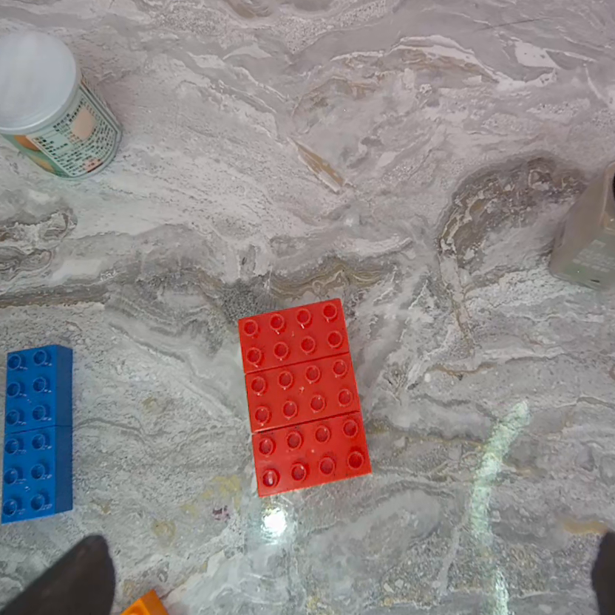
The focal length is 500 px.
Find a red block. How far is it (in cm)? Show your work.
Position in the image: (306, 454)
Endpoints: (255, 465), (365, 442)
Apparent span = √((365 − 255)² + (465 − 442)²) = 112 px
True span ≈ 6.3 cm
Distance = focal length × true span ÷ apparent span = 500 × 6.3 ÷ 112 = 28.1 cm
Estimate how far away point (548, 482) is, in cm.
30.9
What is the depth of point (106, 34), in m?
0.41
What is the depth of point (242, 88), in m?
0.39
